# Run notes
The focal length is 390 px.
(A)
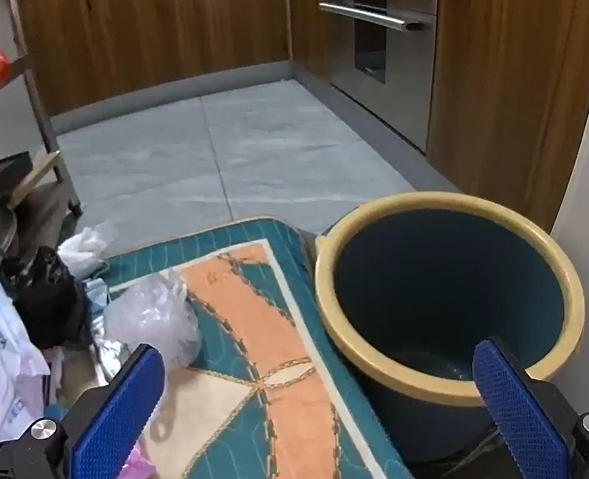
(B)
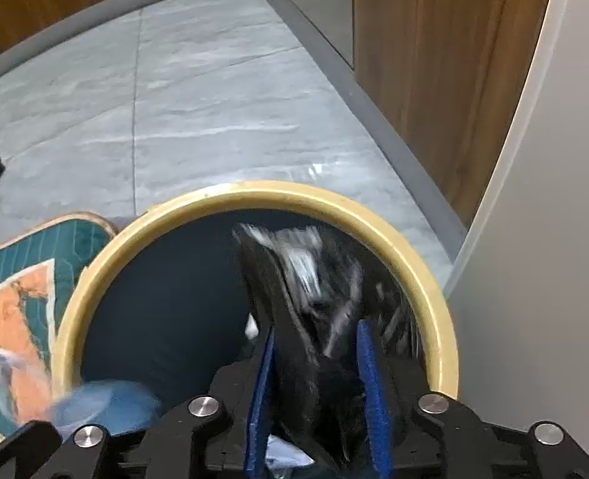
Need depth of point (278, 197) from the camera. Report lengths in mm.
275 millimeters
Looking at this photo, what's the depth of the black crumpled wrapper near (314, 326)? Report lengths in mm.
116 millimeters
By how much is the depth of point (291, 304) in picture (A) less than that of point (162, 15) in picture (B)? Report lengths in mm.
824 millimeters
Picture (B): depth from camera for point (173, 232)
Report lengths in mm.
282 millimeters
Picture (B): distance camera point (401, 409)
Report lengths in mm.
78 millimeters
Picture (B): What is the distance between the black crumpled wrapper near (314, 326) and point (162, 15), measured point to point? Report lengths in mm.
1437 millimeters
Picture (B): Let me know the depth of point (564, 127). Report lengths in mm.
118 millimeters
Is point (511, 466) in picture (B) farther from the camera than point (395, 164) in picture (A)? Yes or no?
No
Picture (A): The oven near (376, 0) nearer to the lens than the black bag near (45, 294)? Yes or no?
No
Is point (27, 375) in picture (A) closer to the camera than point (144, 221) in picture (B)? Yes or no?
Yes
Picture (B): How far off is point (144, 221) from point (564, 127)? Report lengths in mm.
269 millimeters
